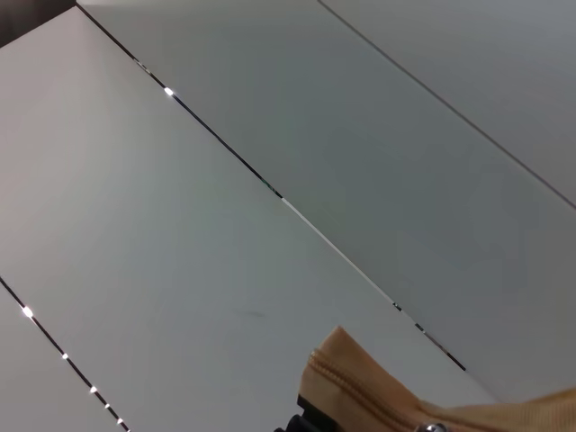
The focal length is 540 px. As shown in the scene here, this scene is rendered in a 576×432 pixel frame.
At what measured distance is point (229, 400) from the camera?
75.7 centimetres

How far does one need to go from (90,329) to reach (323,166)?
0.404 metres

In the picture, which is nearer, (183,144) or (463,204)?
(463,204)

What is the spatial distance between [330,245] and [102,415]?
0.405 m

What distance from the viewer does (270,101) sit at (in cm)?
77.0

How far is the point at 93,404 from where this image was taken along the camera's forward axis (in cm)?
74.1

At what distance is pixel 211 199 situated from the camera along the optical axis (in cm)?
88.0

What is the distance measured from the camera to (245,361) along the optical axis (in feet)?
2.559

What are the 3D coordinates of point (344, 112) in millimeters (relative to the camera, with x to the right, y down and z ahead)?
(63, -131, 682)

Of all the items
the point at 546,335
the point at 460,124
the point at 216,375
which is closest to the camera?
the point at 460,124

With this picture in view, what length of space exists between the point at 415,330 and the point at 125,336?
16.64 inches

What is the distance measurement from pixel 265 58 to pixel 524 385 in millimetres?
556

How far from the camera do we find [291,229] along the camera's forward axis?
2.843 ft

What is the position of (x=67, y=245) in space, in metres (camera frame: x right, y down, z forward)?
(-0.343, 0.042, 0.830)

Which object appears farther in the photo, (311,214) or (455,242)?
(311,214)

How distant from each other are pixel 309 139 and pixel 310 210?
0.442 feet

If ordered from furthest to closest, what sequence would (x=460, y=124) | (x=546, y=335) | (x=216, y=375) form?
(x=216, y=375) > (x=546, y=335) > (x=460, y=124)

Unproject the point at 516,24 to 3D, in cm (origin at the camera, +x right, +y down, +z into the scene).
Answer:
(19.0, -16.5, 47.1)

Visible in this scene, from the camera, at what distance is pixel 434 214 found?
67.1 centimetres

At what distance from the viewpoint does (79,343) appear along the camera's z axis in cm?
77.1

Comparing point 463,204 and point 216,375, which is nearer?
point 463,204

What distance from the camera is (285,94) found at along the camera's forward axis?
74.0 centimetres

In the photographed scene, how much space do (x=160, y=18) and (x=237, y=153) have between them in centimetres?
23.7
